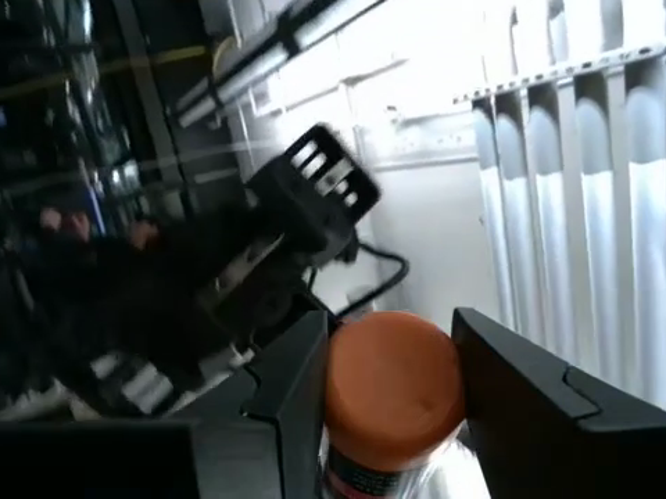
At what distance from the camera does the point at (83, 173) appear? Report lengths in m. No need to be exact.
It's about 3.91 meters away.
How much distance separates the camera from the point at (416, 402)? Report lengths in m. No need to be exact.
The camera is 0.09 meters from the point at (416, 402).
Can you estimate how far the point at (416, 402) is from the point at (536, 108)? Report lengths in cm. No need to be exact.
My estimate is 148 centimeters.
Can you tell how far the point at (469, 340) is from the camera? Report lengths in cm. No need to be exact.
I'd say 9 centimeters.
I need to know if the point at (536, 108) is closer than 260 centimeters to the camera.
yep
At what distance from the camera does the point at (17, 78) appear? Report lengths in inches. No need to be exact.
Estimated at 143 inches.
